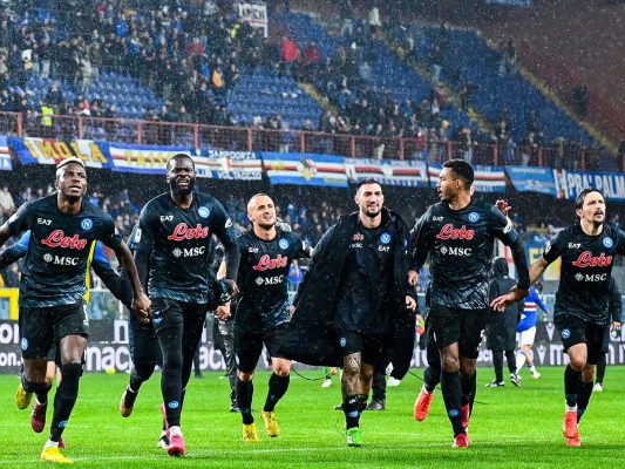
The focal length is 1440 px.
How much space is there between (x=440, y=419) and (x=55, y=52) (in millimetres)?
27318

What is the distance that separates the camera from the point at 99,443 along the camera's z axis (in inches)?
510

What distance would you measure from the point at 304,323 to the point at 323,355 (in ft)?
1.11

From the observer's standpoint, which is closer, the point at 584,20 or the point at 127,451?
the point at 127,451

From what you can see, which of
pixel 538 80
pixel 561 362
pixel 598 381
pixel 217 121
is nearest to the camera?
pixel 598 381

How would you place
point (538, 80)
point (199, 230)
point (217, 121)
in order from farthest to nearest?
point (538, 80), point (217, 121), point (199, 230)

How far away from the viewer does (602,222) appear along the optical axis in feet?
42.3

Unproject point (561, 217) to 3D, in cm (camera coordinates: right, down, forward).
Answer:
(892, -61, 5177)

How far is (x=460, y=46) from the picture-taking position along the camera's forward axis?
5616cm

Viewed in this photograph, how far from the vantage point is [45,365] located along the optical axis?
11.5 meters

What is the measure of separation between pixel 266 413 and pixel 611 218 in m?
38.3

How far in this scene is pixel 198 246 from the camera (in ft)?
38.0

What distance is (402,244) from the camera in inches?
492

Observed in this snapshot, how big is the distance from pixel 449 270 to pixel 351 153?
108 feet

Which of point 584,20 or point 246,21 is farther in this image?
point 584,20

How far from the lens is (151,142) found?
40.8 m

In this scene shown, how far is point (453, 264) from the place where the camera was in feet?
40.6

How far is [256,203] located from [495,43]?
44666 mm

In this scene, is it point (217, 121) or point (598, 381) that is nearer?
point (598, 381)

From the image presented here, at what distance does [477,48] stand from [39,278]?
47.2m

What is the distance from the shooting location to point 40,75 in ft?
133

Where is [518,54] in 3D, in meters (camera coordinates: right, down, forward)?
(8.23, -7.18, 57.58)

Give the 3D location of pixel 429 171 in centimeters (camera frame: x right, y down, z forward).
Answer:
(376, -201, 4624)
